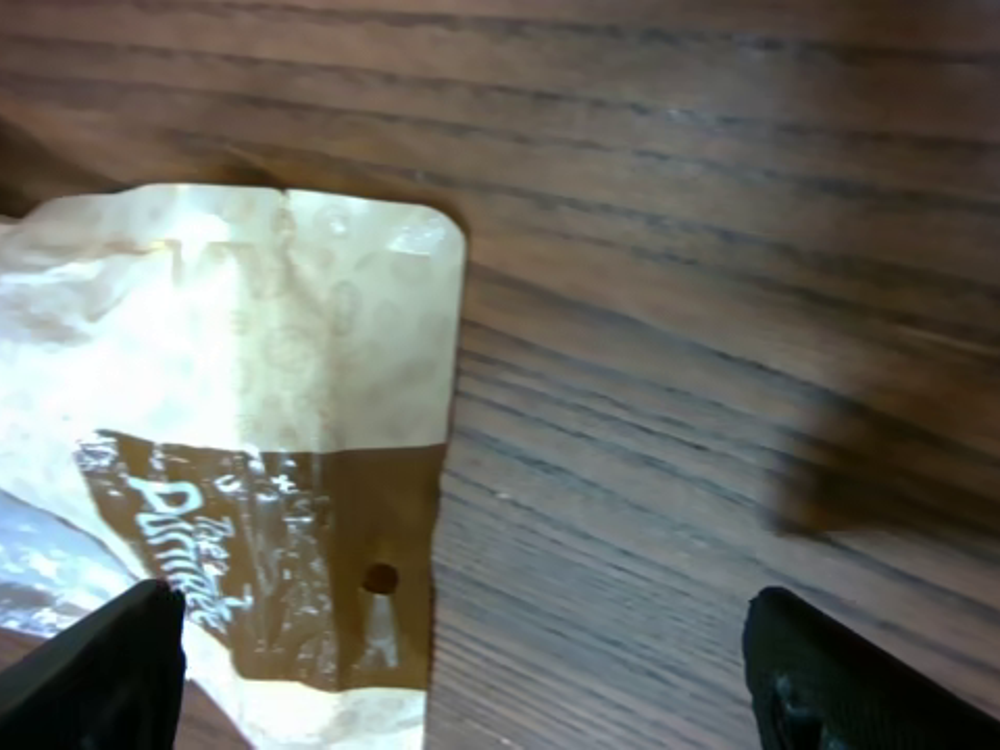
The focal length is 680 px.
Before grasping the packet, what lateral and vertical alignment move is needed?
0.056 meters left / 0.023 meters up
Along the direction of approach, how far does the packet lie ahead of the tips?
about 0.038 meters
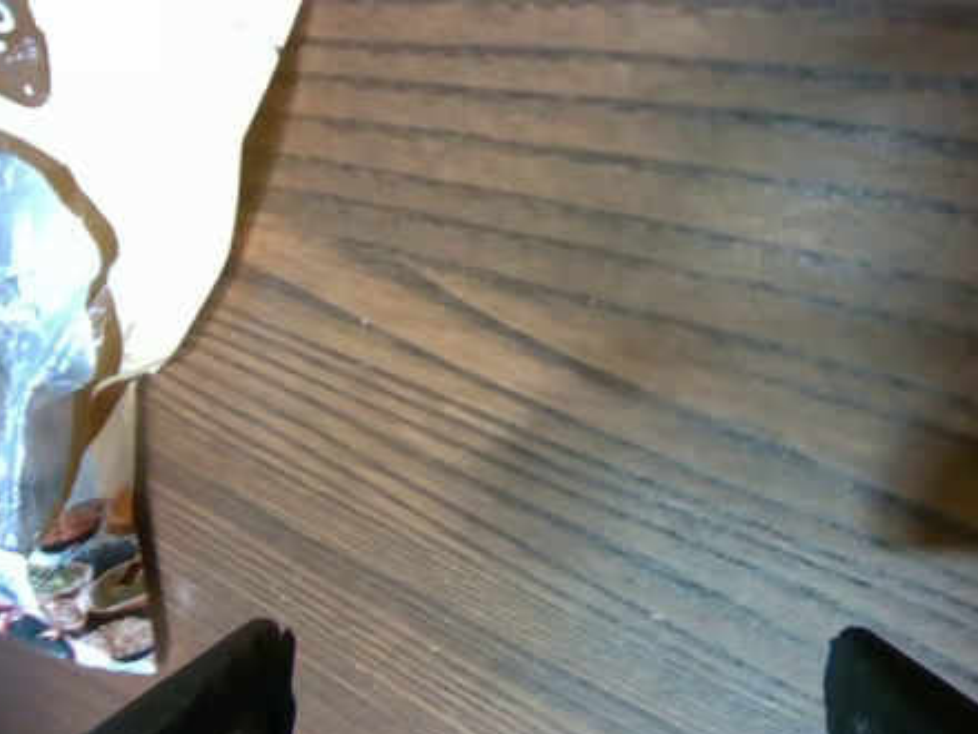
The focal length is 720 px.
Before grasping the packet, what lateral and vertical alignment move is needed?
0.098 meters left / 0.065 meters up
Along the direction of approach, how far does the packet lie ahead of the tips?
about 0.073 meters
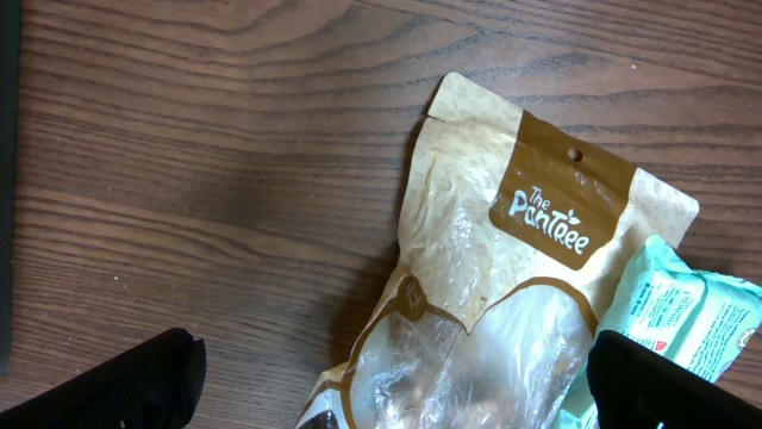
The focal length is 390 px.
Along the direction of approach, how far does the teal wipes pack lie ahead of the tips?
about 0.072 meters
